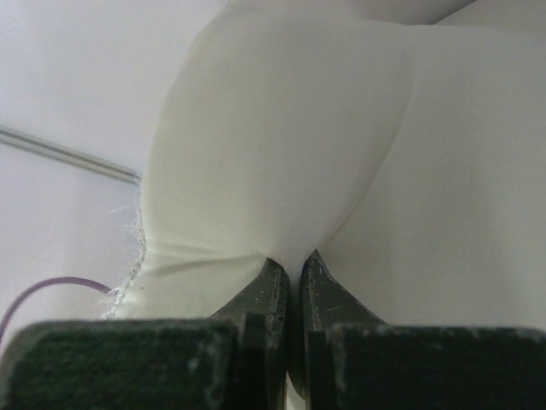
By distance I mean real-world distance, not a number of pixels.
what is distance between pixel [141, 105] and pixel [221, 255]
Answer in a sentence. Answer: Pixel [141, 105] and pixel [221, 255] sit about 0.738m from each other.
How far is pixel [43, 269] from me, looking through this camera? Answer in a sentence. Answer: The z-distance from the camera to pixel [43, 269] is 0.886m.
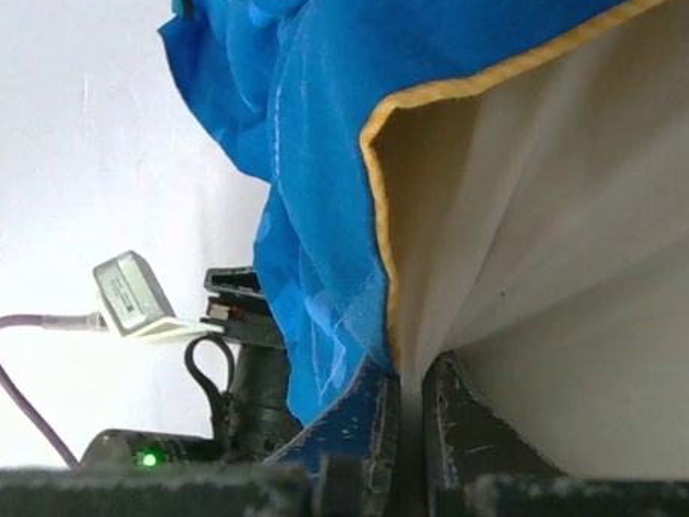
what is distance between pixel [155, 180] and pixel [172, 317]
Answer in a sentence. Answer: Pixel [155, 180] and pixel [172, 317] sit about 0.433m from each other.
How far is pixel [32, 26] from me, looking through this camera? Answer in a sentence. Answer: The z-distance from the camera to pixel [32, 26] is 0.708m.
